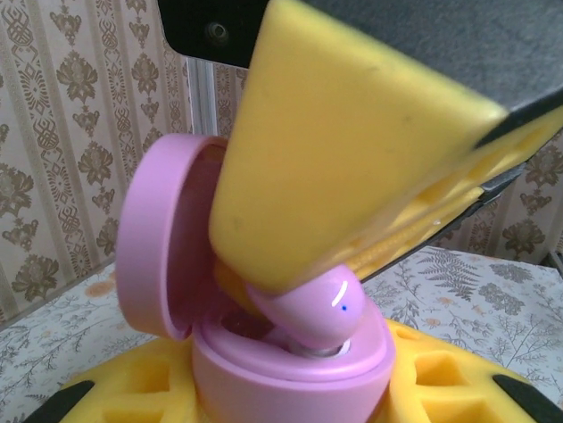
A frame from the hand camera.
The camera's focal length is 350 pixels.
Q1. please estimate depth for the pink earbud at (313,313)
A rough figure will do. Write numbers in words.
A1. Five centimetres.

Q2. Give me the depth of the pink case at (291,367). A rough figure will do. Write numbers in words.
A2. Five centimetres.

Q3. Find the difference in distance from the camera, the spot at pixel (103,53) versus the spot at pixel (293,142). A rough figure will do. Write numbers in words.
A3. Fifty-one centimetres.

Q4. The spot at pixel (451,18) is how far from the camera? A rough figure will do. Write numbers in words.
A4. Five centimetres.

